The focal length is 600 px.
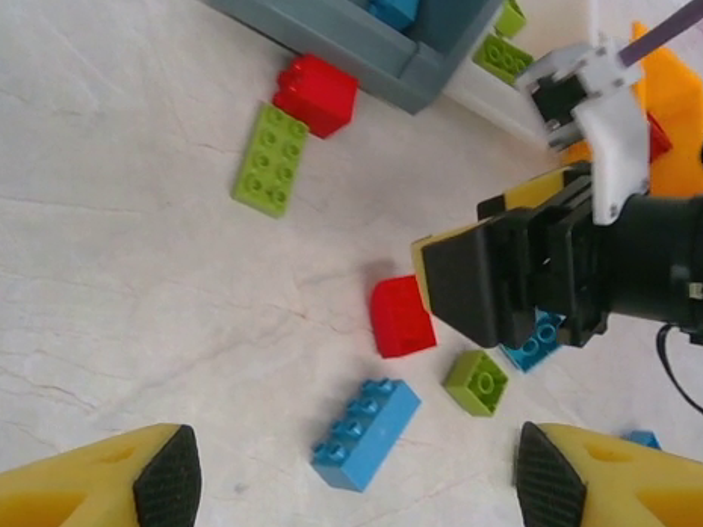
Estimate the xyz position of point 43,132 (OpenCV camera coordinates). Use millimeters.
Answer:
(-151, -64, 287)

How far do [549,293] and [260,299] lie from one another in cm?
16.0

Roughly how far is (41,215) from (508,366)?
12.82 inches

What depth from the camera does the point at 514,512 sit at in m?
0.419

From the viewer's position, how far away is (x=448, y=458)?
394 mm

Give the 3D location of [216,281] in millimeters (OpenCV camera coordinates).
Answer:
(-73, 10, 324)

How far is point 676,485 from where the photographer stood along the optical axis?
7.0cm

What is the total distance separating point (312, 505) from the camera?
33.3 cm

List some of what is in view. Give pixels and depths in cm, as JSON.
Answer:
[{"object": "blue lego", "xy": [363, 434], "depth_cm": 32.4}]

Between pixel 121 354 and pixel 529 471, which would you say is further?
pixel 121 354

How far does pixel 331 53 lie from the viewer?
0.351 meters

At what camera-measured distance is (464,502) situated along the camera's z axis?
15.53 inches

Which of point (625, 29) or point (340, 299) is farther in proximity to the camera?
point (625, 29)

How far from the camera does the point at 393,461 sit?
0.369 meters

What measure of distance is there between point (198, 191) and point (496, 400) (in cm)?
23.4

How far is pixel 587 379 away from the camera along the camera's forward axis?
1.620 feet

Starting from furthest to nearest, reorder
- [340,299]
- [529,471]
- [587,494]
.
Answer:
[340,299] > [529,471] > [587,494]

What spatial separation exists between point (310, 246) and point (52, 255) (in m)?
0.144
